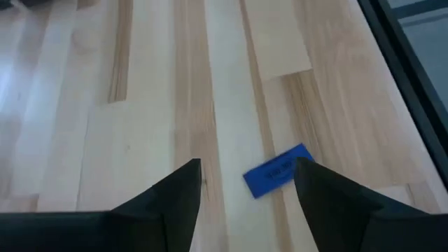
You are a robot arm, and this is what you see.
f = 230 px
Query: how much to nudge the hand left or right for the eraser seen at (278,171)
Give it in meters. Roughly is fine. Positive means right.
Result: 0.03
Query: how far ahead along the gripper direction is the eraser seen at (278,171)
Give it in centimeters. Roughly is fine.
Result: 5
